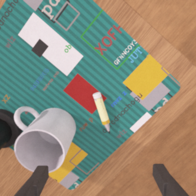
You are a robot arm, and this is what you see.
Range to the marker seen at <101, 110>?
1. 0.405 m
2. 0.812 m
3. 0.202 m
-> 1
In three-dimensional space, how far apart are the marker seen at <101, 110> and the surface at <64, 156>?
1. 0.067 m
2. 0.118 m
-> 2
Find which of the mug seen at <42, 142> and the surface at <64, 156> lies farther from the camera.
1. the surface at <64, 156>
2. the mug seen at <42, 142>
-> 2
